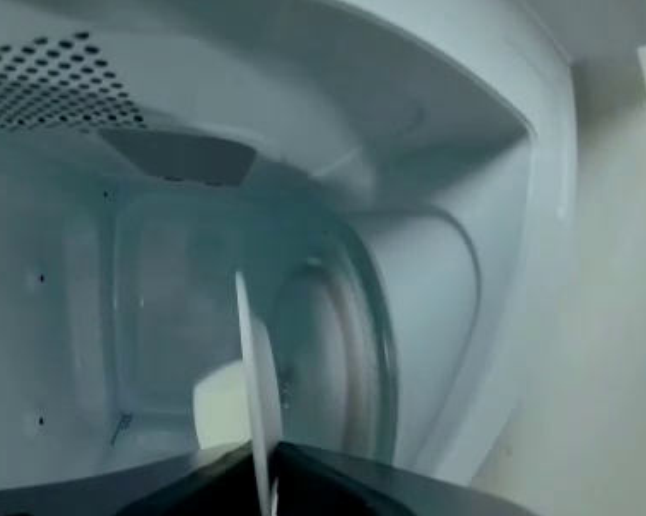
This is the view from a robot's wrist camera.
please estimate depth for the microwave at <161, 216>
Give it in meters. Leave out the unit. 0.205
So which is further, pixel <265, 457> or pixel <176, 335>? pixel <176, 335>
